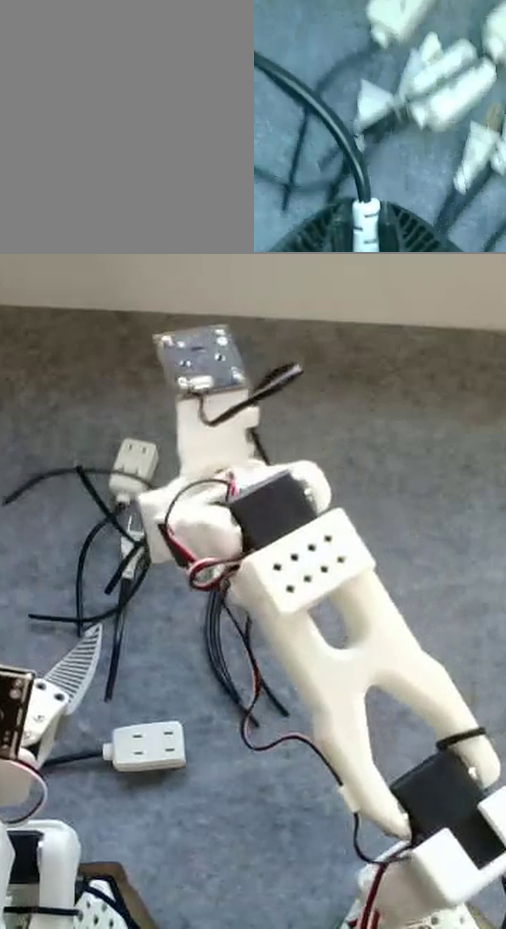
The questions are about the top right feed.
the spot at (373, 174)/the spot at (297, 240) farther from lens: the spot at (373, 174)
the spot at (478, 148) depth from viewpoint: 23.9 cm
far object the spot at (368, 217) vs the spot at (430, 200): the spot at (430, 200)
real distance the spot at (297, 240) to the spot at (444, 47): 19.1 cm
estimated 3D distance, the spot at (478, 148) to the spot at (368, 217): 13.4 cm
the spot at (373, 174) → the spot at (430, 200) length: 4.1 cm
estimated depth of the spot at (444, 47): 26.3 cm
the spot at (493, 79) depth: 25.4 cm
